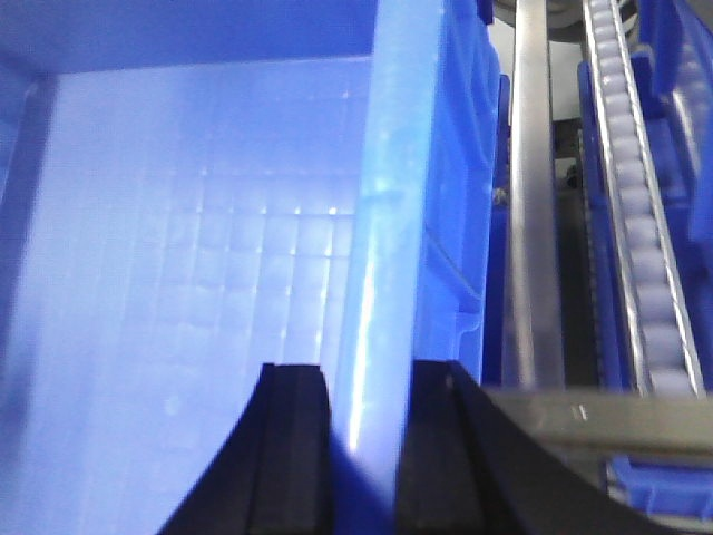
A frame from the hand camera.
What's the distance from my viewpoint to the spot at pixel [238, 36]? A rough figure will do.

Roughly 30 cm.

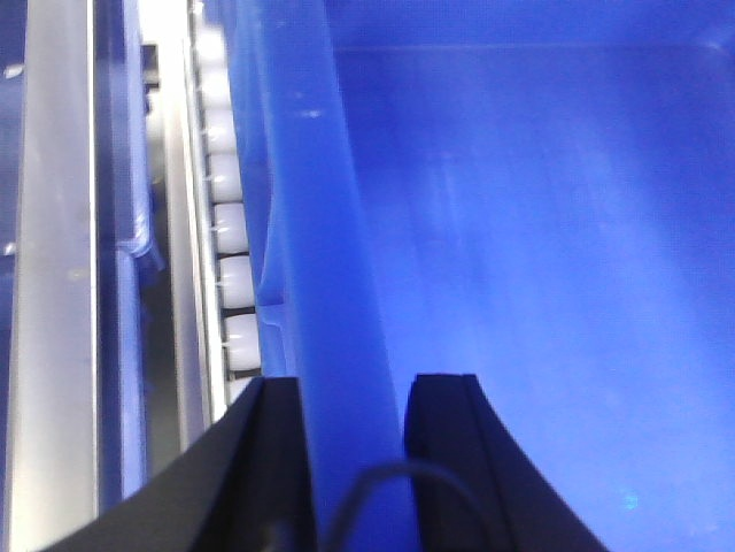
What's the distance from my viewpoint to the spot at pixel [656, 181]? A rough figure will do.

Roughly 32 cm.

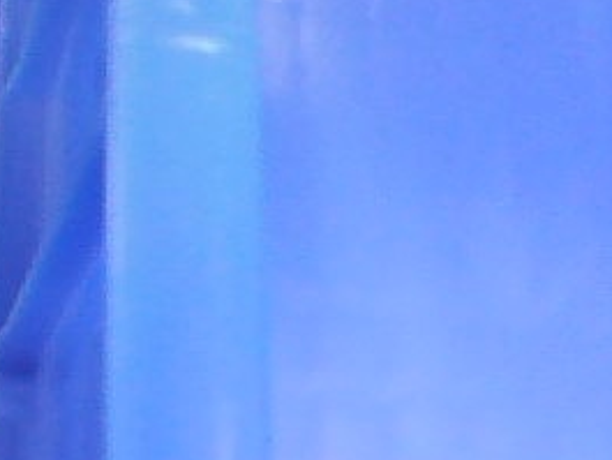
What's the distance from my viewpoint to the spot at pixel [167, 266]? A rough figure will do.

Roughly 11 cm.

